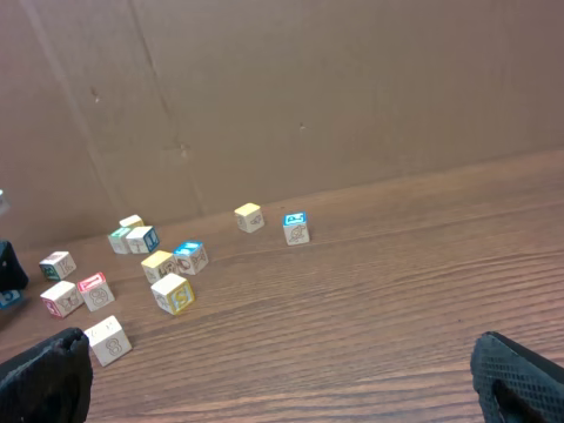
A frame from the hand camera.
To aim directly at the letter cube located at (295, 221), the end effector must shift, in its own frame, down.
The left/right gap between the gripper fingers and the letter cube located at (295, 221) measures 0.4 cm to the right.
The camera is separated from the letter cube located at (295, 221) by 48.5 cm.
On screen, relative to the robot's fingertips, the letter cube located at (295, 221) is higher.
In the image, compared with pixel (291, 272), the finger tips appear lower.
